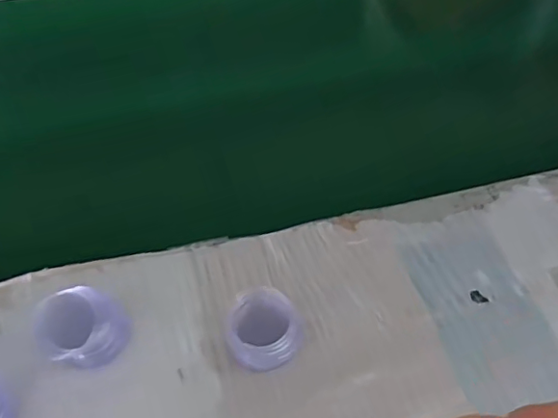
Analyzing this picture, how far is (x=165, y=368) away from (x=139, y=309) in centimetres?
4.8

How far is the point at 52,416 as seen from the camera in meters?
0.344

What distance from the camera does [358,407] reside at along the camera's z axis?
35.3 cm

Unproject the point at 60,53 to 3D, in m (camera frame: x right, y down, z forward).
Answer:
(-0.289, -0.206, 0.727)

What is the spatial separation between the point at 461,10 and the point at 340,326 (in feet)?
2.691

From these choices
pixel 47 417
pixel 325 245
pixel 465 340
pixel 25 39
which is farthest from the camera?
pixel 25 39

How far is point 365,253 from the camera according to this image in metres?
0.421

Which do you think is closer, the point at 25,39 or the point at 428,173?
the point at 25,39

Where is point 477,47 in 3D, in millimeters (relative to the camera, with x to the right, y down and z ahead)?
(380, -309, 1060)

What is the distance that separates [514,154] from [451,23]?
33.9 centimetres

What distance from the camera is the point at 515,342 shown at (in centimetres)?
38.8

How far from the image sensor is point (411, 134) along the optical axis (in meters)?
1.203

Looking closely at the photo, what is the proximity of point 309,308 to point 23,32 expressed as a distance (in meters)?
0.538

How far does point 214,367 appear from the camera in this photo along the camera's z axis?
1.197ft

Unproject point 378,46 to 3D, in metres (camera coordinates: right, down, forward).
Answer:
(0.193, -0.315, 1.074)

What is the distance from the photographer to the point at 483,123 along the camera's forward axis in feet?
3.854

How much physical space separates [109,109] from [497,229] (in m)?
0.563

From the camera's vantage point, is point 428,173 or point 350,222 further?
point 428,173

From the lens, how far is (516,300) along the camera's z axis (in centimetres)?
40.4

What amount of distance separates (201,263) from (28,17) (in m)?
0.475

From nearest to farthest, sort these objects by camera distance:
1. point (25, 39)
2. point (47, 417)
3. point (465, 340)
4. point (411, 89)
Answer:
point (47, 417), point (465, 340), point (25, 39), point (411, 89)

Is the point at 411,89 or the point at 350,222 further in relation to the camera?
the point at 411,89

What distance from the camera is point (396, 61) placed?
109.9 centimetres
